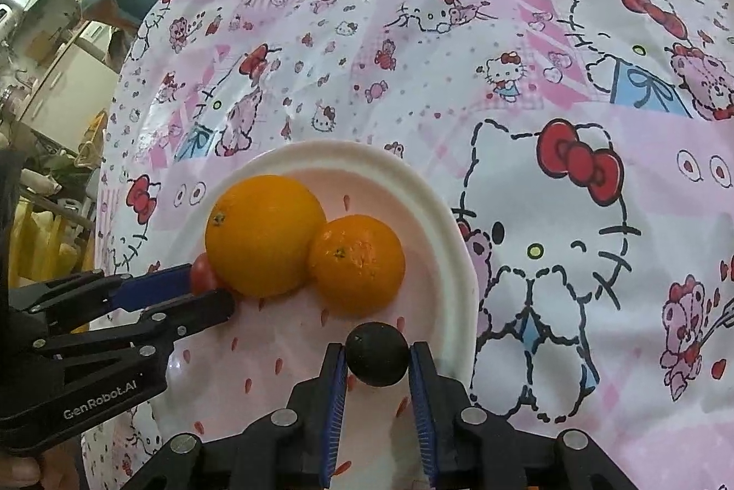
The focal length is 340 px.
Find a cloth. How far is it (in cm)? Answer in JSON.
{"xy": [608, 67], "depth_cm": 12.7}
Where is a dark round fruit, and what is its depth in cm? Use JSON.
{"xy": [377, 353], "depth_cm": 10.9}
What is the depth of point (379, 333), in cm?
11.4
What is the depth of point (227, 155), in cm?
22.4
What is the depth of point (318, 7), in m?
0.26
